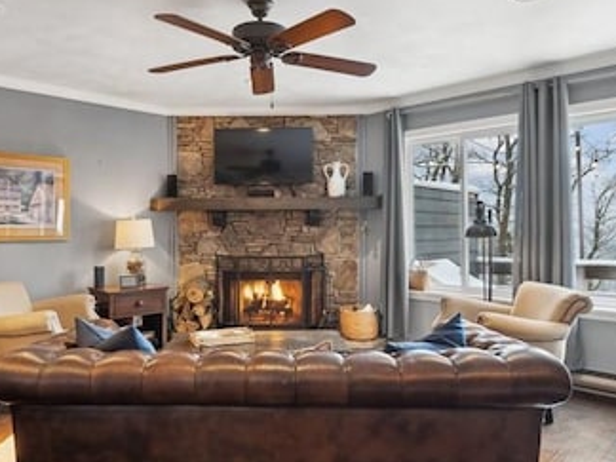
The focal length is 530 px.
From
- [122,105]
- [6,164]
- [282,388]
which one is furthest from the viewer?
[122,105]

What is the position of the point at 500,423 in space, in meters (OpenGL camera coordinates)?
(0.74, -0.74, -2.13)

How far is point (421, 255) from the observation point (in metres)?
5.74

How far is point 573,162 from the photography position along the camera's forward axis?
4.56 meters

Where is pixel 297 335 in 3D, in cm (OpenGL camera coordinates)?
(-11, -96, -489)

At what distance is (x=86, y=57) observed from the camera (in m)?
3.92

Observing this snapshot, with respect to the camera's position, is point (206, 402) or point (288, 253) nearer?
point (206, 402)

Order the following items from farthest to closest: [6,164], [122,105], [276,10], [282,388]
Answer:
[122,105] → [6,164] → [276,10] → [282,388]

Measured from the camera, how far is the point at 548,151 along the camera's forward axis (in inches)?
176

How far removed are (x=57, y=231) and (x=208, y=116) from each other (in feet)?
6.50

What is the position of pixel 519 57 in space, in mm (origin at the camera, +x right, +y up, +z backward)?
(1627, 1345, -4289)

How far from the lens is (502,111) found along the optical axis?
494 cm

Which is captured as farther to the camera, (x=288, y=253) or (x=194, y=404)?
(x=288, y=253)

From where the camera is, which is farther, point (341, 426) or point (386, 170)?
point (386, 170)

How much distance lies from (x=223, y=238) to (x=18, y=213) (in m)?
2.08

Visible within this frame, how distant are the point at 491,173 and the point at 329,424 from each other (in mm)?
3816

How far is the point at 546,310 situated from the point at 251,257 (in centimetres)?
295

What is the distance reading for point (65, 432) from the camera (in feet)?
6.61

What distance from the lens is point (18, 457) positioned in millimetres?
2043

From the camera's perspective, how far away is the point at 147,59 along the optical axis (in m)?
4.00

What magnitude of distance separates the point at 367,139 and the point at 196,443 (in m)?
4.29

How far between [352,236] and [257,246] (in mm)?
1032

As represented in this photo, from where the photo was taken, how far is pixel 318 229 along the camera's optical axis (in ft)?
19.0
